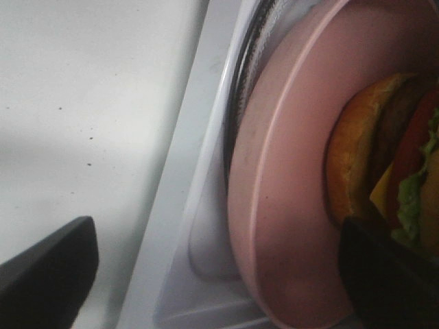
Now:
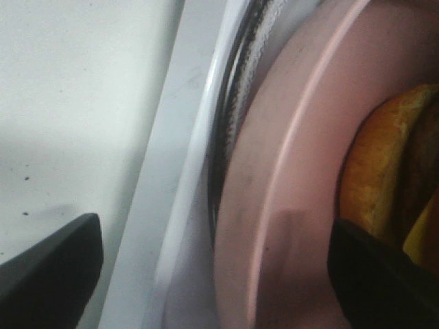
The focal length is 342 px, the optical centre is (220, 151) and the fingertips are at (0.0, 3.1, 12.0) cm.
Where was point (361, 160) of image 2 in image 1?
[342, 132]
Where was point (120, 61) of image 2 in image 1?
[156, 54]
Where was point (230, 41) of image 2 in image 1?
[241, 38]
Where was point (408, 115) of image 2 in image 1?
[380, 97]
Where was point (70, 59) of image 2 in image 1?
[121, 51]
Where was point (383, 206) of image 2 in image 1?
[358, 168]
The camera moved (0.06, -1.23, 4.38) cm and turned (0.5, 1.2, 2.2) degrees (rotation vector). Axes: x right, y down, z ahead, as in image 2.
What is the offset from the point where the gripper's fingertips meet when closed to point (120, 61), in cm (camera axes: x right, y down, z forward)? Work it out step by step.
In image 1: (156, 54)
Lens distortion: small
Corrected for the turn = (156, 54) rotated by (-0.5, -1.2, -2.2) degrees = (145, 59)
Shift in x = 145 − 120 = 25 px
Pixels from centre = 145 − 220 = -75 px
Depth = (focal length × move right − pixels from centre × move ahead) ÷ shift = (342 × 0.06 − (-75) × 4.38) ÷ 25 = (20.52 − (-328.5)) ÷ 25 = 349.02 ÷ 25 = 14.0 cm
Right of the camera = (x − centre x) × depth ÷ focal length = (120 − 220) × 14.0 ÷ 342 = -4.1 cm
Down from the camera = (y − centre y) × depth ÷ focal length = (61 − 151) × 14.0 ÷ 342 = -3.7 cm
From the fingertips = (right, down, depth) − fingertips = (-4.1, -3.7, 14.0) − (0.0, 3.1, 12.0) = (-4.1, -6.8, 2.0) cm
Between the fingers? no
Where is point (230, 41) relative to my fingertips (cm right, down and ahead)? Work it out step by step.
In image 1: (241, 38)
Lens distortion: small
Corrected for the turn = (241, 38) rotated by (-0.5, -1.2, -2.2) degrees = (229, 41)
Shift in x = 229 − 230 = -1 px, too small to triangulate
Depth by eye ≈ 11.9 cm
Right of the camera = (x − centre x) × depth ÷ focal length = (230 − 220) × 11.9 ÷ 342 = 0.3 cm
Down from the camera = (y − centre y) × depth ÷ focal length = (41 − 151) × 11.9 ÷ 342 = -3.8 cm
From the fingertips = (right, down, depth) − fingertips = (0.3, -3.8, 11.9) − (0.0, 3.1, 12.0) = (0.3, -6.9, -0.1) cm
Between the fingers? no
